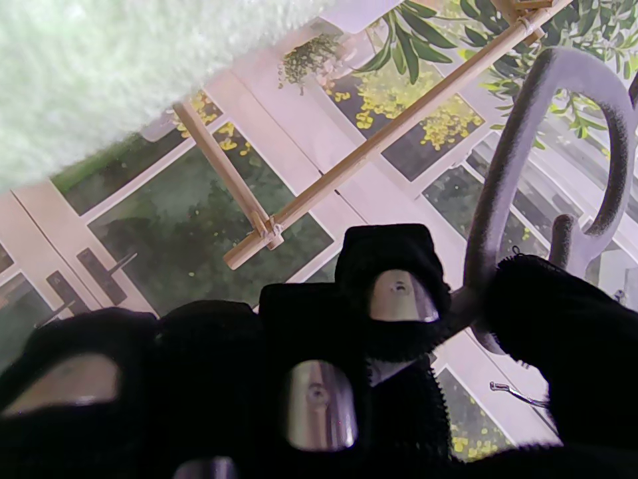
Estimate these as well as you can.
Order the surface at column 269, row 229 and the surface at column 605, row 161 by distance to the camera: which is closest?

surface at column 269, row 229

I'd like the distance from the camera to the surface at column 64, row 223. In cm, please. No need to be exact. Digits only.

41

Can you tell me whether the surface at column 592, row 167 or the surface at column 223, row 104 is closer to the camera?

surface at column 223, row 104

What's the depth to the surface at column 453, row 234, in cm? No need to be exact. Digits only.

47

